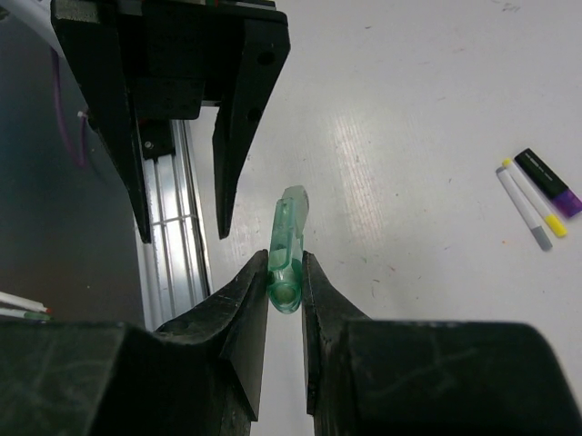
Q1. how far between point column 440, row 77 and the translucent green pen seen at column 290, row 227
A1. 47.1 centimeters

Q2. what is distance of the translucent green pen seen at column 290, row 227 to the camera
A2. 17.3 centimeters

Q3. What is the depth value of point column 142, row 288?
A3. 51.0 centimeters

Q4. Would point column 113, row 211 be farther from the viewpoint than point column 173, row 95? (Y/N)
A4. Y

